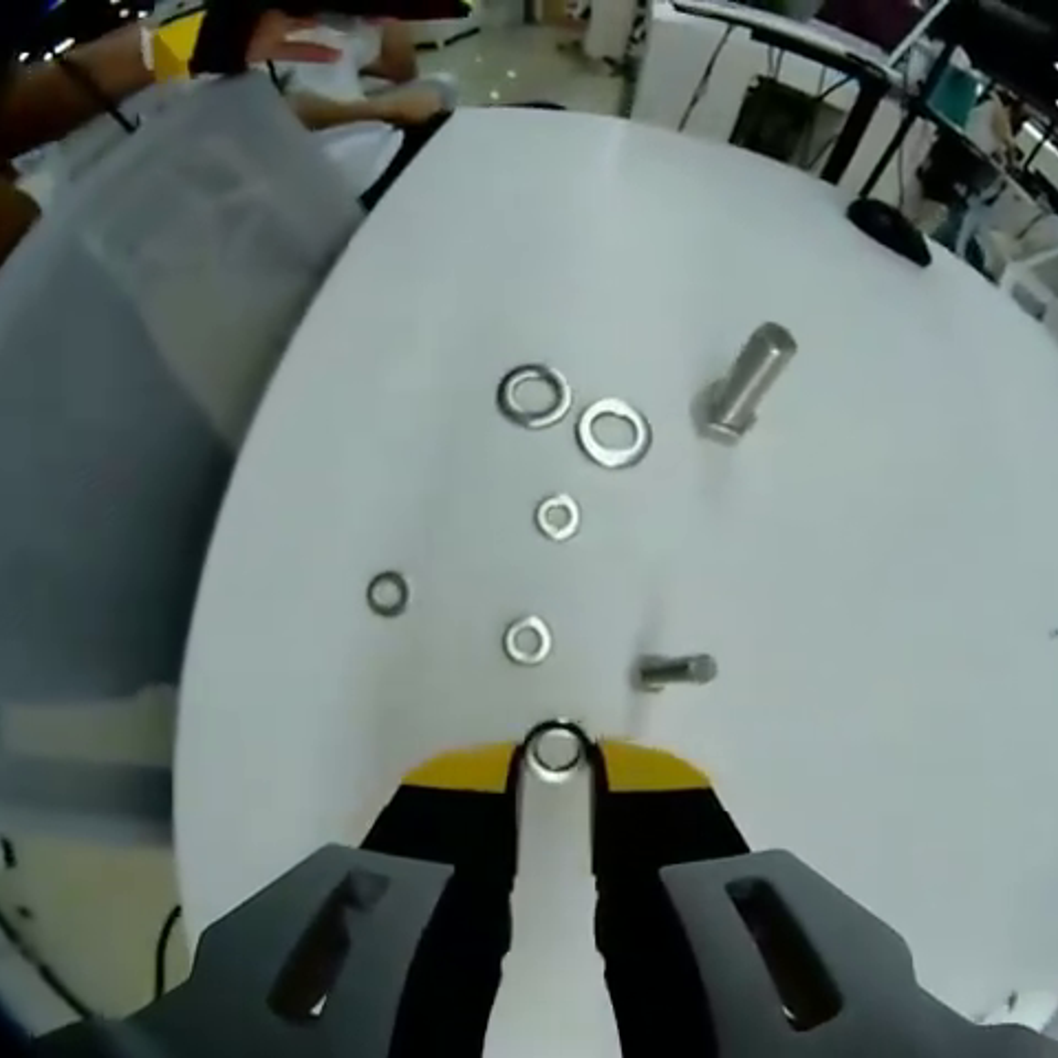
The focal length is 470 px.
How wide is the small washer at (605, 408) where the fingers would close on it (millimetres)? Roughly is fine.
34 mm
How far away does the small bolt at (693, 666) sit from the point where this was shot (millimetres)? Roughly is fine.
124 mm
